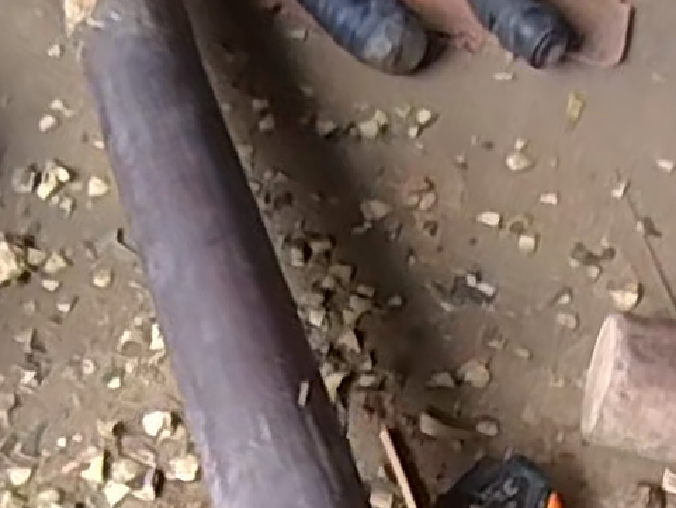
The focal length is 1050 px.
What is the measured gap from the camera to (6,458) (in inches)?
21.75

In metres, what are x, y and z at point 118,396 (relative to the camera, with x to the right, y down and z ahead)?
(-0.118, 0.077, 0.574)

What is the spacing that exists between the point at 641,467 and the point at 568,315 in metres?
0.10

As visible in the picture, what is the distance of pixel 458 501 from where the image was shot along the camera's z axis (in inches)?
19.76

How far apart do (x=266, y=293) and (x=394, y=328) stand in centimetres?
12.1

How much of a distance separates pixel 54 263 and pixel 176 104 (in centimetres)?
13.0

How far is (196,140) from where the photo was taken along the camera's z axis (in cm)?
54.1

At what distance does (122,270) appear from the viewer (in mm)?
616

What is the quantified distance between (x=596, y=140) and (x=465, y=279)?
134mm

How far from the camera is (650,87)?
687 millimetres

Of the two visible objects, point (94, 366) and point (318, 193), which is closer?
point (94, 366)

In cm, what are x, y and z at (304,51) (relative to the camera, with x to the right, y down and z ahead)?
(-2.1, -12.9, 70.4)

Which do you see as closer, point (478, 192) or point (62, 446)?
point (62, 446)

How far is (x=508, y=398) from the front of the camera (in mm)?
567

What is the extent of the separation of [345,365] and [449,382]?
0.06 m

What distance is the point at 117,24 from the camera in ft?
1.95

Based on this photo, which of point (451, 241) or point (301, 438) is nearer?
point (301, 438)

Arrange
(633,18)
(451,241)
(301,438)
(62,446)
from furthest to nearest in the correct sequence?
(633,18) → (451,241) → (62,446) → (301,438)

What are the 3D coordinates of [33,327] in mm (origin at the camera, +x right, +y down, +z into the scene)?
(-168, 41, 596)

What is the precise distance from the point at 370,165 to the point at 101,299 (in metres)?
0.18

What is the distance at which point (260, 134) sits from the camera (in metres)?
0.67

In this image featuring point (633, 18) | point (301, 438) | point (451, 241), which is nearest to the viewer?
point (301, 438)

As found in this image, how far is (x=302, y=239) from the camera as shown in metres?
0.63
